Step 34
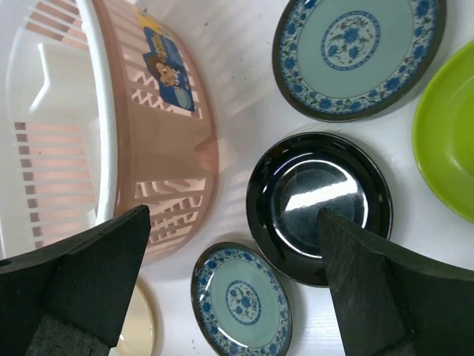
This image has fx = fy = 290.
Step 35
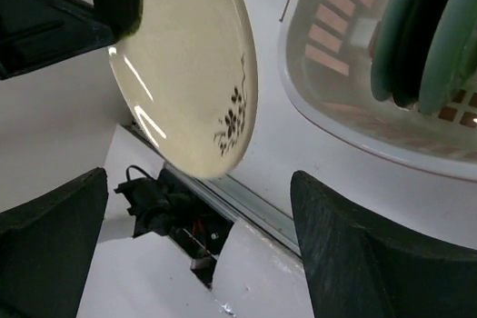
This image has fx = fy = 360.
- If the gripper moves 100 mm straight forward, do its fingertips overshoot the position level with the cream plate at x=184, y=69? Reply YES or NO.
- YES.
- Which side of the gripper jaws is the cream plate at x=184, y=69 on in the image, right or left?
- Left.
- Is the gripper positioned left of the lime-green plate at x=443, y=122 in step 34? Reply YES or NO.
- YES.
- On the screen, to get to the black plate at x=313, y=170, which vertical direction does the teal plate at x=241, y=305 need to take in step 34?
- Up.
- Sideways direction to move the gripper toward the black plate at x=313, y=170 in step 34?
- Right.
